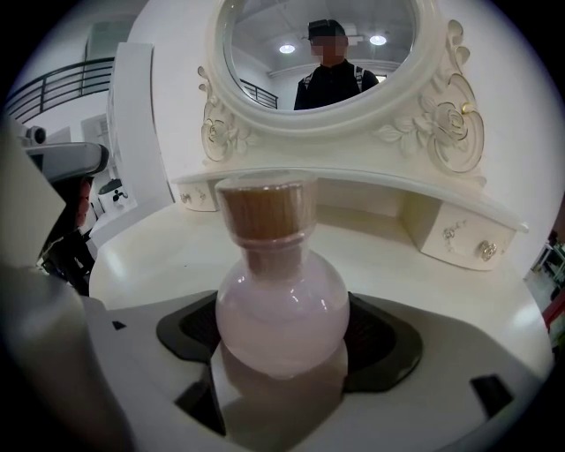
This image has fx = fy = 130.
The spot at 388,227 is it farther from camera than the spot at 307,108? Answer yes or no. No
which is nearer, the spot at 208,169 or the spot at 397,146 spot at 397,146
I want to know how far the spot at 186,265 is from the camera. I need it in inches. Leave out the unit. 5.9
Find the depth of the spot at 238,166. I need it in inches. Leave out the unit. 12.9
